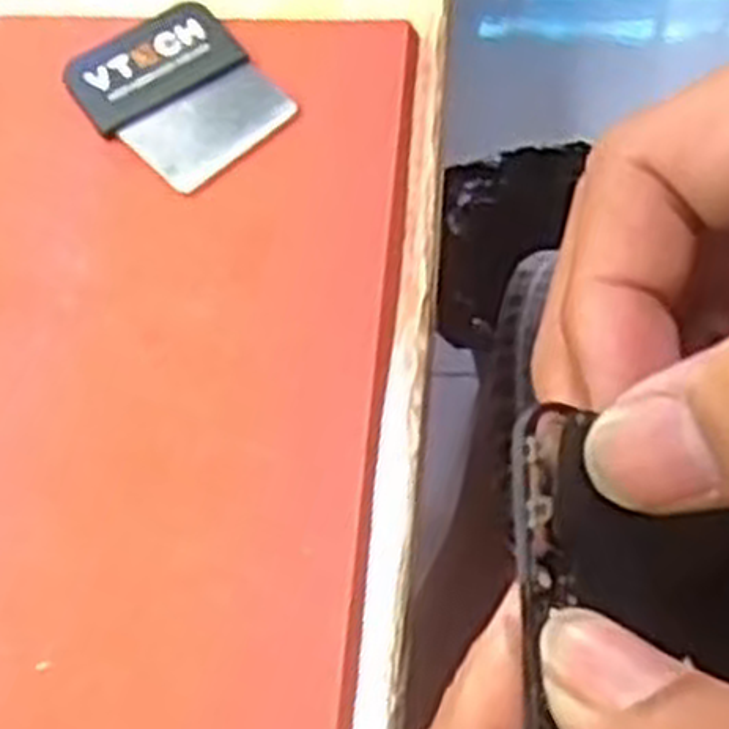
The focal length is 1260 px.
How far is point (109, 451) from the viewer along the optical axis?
0.26 meters

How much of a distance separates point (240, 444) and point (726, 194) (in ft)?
0.38

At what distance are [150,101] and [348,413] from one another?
0.10 meters

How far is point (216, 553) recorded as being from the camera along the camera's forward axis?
0.24 meters

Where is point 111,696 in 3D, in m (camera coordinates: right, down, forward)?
(-0.047, 0.062, 0.233)

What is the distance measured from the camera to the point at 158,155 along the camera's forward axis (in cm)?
29.5

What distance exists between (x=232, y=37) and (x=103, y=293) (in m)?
0.07

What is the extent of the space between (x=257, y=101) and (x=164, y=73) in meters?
0.02

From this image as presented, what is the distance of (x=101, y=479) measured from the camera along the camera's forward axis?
0.26 m

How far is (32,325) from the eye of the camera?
276 mm

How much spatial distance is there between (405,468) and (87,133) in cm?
11.2

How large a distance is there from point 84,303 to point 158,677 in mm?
88

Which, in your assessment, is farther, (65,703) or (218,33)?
(218,33)

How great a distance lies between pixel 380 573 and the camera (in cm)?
24.7

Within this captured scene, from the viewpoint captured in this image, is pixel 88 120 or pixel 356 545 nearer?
pixel 356 545

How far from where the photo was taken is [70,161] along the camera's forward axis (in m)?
0.30

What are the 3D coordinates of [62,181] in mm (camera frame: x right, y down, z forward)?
(-70, -42, 294)

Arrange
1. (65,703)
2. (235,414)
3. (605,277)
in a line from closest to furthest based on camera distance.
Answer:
(605,277) < (65,703) < (235,414)

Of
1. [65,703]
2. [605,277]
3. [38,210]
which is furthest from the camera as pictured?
[38,210]

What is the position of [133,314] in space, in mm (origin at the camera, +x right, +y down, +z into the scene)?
(-50, -11, 276)

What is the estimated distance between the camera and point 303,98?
0.987ft

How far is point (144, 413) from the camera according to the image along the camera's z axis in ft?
0.86

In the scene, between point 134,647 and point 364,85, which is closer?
point 134,647
